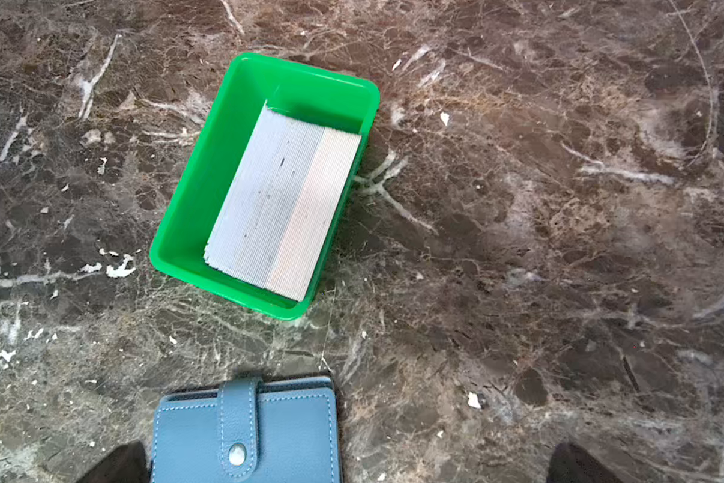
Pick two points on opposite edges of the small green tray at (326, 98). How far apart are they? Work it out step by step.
True size ≈ 13.1 cm
Opposite edges: (223, 297), (303, 64)
Size in pixels = √((303 − 223)² + (297 − 64)²) = 246 px
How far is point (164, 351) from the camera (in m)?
0.250
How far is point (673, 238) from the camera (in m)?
0.217
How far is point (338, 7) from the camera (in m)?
0.289
